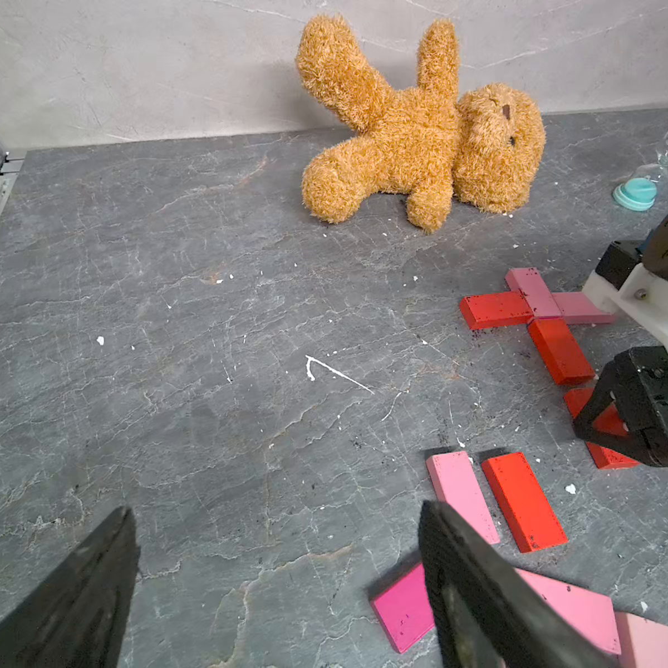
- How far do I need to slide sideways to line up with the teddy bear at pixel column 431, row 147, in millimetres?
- 176 millimetres right.
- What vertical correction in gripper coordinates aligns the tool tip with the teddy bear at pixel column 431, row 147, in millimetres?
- 61 millimetres up.
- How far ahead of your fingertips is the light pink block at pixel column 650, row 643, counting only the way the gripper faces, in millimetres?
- 56 millimetres.
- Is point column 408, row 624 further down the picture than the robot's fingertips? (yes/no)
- Yes.
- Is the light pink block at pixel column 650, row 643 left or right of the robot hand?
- Right.
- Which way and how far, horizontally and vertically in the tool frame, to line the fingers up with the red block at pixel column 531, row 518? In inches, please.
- 7.1 inches right / 5.9 inches down.
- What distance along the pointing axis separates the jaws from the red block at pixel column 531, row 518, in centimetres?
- 11.5 centimetres.
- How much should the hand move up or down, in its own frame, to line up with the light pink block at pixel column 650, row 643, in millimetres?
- 180 millimetres down.
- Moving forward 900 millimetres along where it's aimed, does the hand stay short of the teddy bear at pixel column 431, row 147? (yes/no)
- No.
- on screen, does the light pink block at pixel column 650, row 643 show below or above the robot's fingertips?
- Below.
